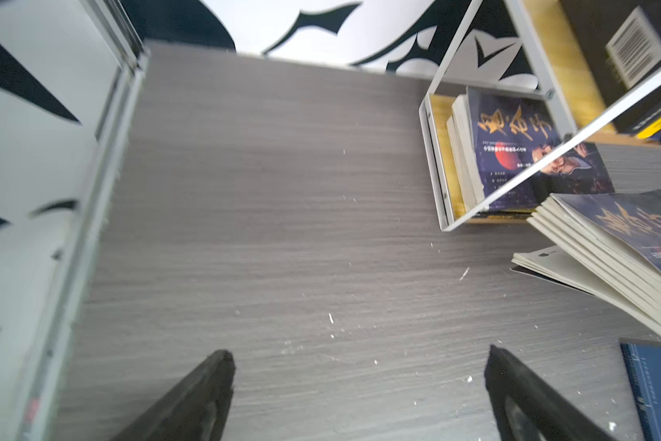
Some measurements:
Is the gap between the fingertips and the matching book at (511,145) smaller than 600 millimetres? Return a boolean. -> true
